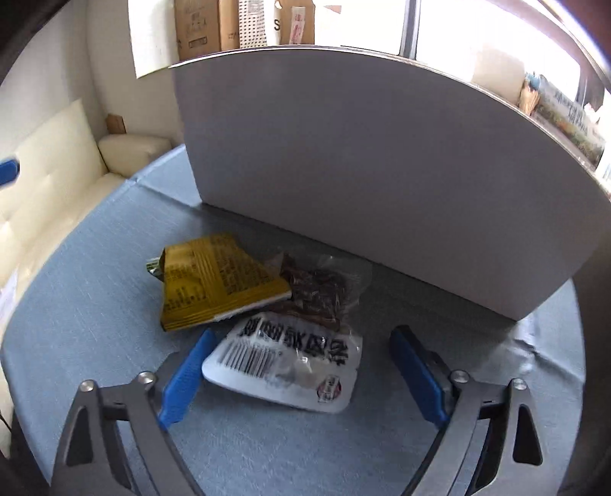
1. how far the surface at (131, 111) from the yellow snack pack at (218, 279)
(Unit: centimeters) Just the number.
97.0
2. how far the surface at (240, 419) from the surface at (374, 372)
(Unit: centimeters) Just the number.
7.2
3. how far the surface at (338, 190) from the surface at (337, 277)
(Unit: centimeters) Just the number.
5.1
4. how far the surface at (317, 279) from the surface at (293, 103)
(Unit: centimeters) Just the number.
9.4
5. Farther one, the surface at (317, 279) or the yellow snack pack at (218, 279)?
surface at (317, 279)
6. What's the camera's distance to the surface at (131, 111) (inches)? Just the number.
22.7
